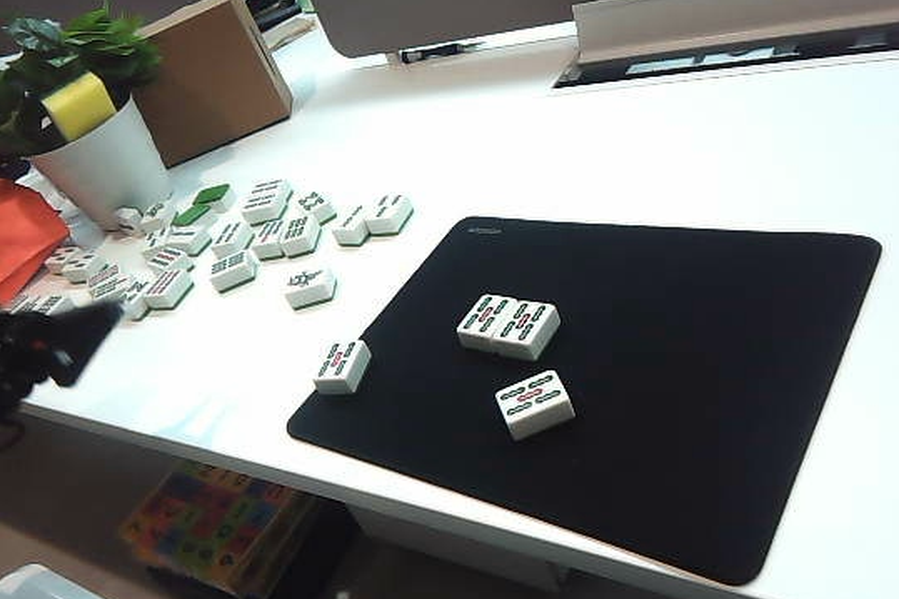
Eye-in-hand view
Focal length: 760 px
**Question:** How wide is the lone tile from the gripper's point of view?
A. 4 cm
B. 2 cm
**Answer:** A

**Question:** Can you tell me whether the lone tile or the cardboard box is closer to the camera?
A. the lone tile
B. the cardboard box
**Answer:** A

**Question:** depth from camera for the potted plant
A. 33 cm
B. 178 cm
C. 58 cm
D. 101 cm
**Answer:** D

